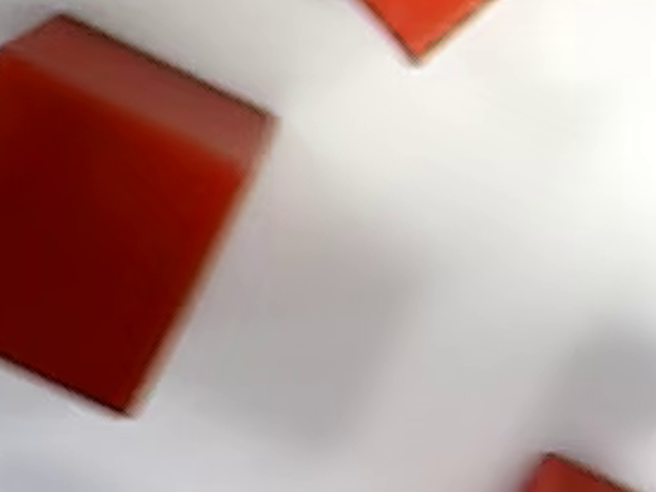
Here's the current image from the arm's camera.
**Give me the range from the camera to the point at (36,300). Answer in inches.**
3.6 in

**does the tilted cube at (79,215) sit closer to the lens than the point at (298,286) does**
yes

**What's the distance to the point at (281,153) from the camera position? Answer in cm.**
10.8 cm

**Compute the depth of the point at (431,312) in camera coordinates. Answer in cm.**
11.0 cm

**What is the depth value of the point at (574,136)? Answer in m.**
0.107 m

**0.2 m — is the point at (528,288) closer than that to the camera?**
yes

